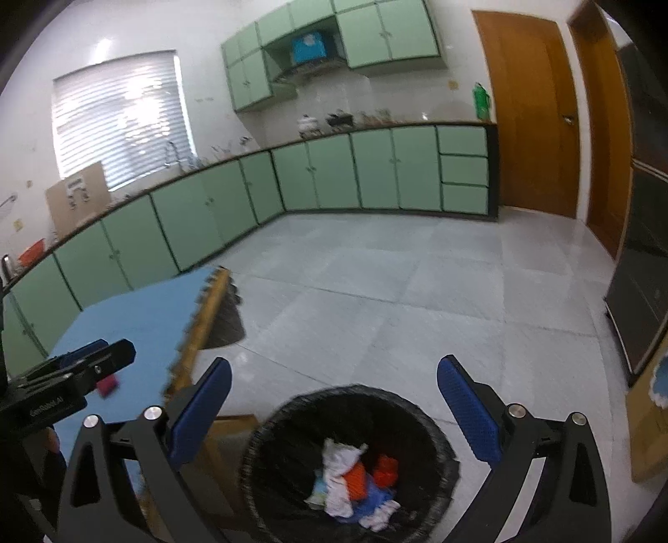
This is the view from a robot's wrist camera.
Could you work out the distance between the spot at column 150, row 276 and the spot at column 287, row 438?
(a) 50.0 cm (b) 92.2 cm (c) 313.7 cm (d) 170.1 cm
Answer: d
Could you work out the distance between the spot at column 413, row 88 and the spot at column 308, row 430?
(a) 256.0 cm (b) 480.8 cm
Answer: a
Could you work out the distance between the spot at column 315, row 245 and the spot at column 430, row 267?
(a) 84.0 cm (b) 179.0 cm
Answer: a
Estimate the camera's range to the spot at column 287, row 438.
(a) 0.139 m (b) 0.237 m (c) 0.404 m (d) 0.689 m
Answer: c
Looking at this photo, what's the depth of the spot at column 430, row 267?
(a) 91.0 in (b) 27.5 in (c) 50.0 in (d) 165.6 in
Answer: c
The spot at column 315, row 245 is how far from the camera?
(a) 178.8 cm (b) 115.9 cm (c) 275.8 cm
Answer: a
